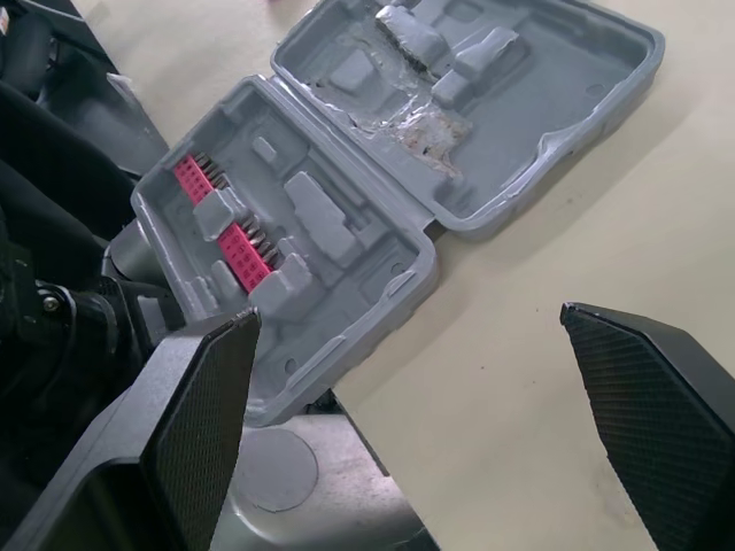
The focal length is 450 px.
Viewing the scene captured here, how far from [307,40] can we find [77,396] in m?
0.25

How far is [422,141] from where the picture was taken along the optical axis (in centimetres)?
23.3

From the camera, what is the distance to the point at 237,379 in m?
0.09

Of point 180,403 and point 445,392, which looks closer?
point 180,403

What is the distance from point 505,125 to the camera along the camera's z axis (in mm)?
216

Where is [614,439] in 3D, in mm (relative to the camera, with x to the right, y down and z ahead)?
(45, 30, 82)

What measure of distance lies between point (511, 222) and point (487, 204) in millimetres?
21

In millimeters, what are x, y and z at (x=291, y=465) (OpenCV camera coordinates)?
(-51, 121, 285)

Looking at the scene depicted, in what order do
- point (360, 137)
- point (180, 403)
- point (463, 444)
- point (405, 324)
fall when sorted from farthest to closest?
1. point (360, 137)
2. point (405, 324)
3. point (463, 444)
4. point (180, 403)

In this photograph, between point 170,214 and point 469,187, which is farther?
point 170,214

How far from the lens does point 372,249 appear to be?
21.5cm

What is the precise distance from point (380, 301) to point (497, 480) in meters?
0.08

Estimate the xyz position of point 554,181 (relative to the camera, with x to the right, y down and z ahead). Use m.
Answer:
(0.082, -0.042, 0.202)

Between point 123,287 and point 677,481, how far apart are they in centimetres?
32.7

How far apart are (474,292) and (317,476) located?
0.548 feet

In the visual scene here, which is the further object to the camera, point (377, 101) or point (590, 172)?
point (377, 101)

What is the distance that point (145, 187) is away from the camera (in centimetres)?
29.6

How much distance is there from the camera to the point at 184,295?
0.804 feet

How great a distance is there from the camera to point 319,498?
27.6 centimetres

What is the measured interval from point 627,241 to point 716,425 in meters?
0.14

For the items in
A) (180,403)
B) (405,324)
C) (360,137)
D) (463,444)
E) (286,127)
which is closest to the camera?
(180,403)

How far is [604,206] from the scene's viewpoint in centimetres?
18.9

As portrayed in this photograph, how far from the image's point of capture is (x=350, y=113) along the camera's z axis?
0.872ft
